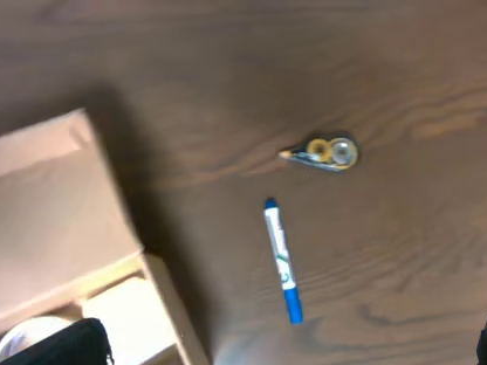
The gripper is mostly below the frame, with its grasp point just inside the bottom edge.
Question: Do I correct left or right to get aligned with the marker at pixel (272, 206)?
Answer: left

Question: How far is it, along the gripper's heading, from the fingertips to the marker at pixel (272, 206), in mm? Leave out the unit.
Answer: 337

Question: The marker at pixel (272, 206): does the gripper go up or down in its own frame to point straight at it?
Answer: down

